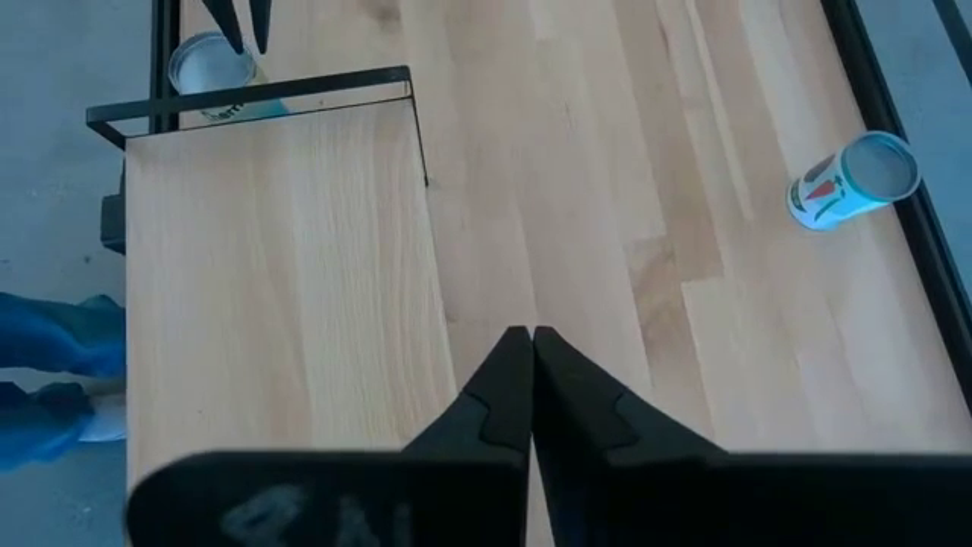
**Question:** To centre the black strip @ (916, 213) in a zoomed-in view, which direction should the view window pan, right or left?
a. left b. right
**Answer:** b

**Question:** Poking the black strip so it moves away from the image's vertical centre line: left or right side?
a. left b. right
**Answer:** a

